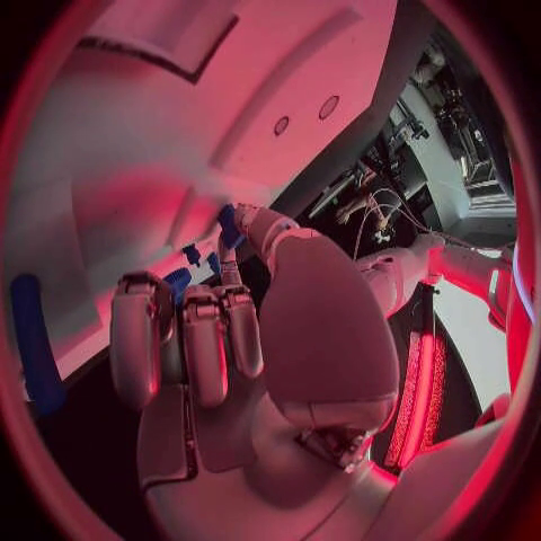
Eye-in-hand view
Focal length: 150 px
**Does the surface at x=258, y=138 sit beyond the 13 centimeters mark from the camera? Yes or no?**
No.

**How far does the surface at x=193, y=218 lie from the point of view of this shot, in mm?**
108 millimeters.

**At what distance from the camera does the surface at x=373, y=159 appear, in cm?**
44.1 centimeters.

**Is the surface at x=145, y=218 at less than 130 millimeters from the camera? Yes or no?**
Yes.

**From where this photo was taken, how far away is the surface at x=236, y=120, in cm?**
6.7 centimeters.

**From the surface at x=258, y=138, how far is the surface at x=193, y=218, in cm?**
6.7 centimeters.

